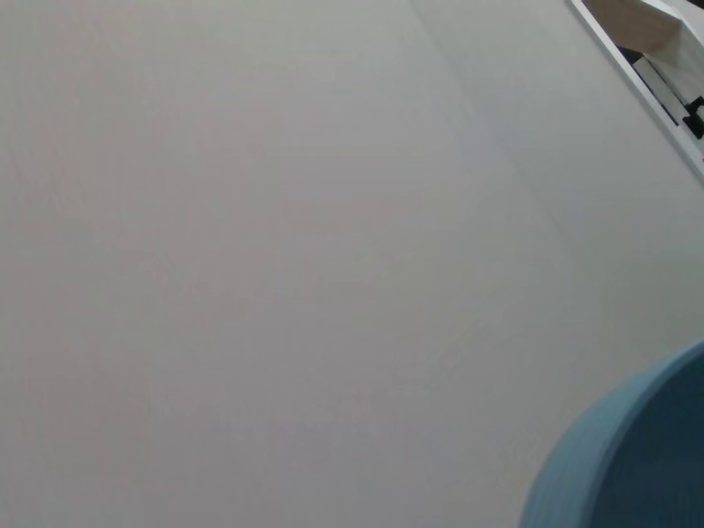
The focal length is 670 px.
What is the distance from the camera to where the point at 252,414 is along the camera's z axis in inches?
15.06

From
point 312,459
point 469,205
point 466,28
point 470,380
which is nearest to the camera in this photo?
point 312,459

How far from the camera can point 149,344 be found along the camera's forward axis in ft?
1.217

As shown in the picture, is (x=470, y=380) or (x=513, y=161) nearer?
(x=470, y=380)

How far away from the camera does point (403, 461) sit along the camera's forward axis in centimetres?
42.1

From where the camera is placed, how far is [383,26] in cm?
68.7

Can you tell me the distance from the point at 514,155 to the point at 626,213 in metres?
0.181

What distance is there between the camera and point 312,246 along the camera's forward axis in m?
0.472

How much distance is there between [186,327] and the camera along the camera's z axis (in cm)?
38.8

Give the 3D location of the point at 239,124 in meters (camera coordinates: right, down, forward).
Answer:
(-0.078, -0.105, 0.496)

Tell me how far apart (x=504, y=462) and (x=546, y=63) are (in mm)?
595

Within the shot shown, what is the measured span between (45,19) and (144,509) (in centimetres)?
32.3

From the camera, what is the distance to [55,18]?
0.454m

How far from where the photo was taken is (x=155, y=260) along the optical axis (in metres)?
0.399

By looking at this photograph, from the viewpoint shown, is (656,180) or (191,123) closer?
(191,123)

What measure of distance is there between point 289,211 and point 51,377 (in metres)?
0.201

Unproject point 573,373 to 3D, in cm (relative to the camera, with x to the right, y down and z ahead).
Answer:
(19.1, 8.9, 56.4)

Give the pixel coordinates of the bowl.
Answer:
[633, 463]
